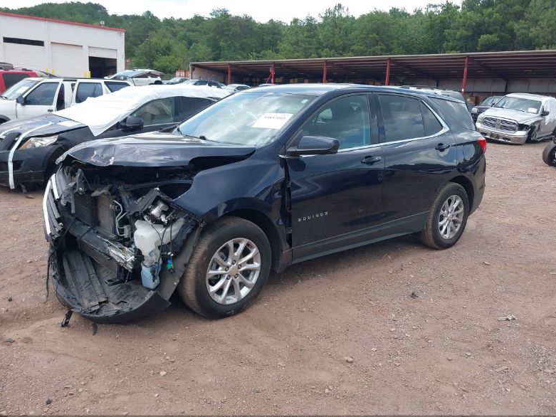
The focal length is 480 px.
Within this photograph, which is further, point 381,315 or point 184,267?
point 381,315

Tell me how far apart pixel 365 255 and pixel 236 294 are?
2.13m

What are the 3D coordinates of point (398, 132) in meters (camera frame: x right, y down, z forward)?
(1.27, -0.80, 5.10)

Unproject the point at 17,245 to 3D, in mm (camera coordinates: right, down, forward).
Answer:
(-2888, 406, 5336)

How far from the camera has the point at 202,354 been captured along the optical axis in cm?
344

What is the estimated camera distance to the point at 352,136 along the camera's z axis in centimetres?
467

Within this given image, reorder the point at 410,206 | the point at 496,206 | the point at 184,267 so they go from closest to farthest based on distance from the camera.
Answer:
the point at 184,267
the point at 410,206
the point at 496,206

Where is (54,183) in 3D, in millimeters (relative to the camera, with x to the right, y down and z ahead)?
(-2058, -226, 4429)

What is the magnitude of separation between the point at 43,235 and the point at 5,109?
5763 millimetres

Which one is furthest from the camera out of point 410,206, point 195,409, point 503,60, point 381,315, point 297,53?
point 297,53

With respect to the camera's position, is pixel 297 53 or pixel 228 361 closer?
pixel 228 361

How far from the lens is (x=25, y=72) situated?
13.1m

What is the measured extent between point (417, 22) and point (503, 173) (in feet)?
197

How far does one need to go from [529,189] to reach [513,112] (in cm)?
908

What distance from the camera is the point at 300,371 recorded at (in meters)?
3.30

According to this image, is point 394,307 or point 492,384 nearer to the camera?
point 492,384

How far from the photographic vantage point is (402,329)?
13.0 ft

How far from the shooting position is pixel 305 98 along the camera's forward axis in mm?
4533

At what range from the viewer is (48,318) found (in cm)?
382

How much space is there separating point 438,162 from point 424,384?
2890mm

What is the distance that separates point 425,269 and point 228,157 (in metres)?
2.64

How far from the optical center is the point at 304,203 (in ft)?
13.7

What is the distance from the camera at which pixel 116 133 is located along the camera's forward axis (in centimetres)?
723
